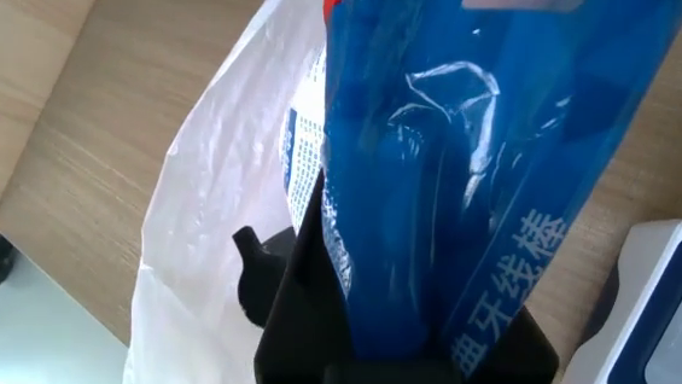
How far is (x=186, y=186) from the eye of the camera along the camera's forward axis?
0.24 metres

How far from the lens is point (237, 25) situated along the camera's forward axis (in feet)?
1.21

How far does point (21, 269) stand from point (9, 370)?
0.33 m

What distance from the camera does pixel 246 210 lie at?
0.25m

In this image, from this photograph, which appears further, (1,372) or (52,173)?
(1,372)

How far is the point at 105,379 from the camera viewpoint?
118.4 centimetres

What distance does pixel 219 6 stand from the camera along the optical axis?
38.3cm

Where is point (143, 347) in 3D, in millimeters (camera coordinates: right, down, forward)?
(-121, 95, 240)

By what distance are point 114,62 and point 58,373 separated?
1280 millimetres

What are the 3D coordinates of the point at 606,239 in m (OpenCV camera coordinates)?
(0.159, 0.029, 0.235)

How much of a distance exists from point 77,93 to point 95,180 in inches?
4.35

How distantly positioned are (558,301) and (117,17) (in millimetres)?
498

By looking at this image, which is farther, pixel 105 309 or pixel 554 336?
pixel 105 309

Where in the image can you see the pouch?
[474, 157]

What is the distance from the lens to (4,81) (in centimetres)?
39.6

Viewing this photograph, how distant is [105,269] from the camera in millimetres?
363

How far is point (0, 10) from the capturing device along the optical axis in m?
0.37
